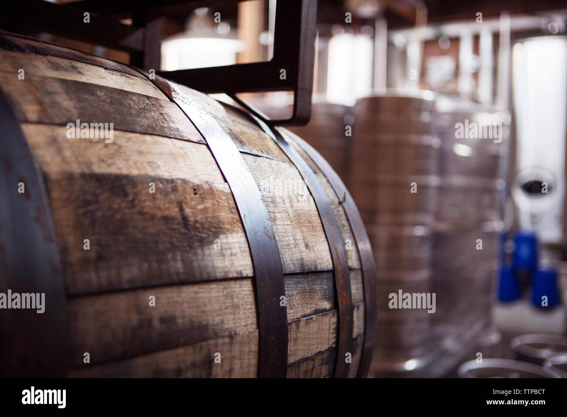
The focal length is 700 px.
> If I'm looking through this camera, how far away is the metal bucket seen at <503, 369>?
Looks like 2.75m.
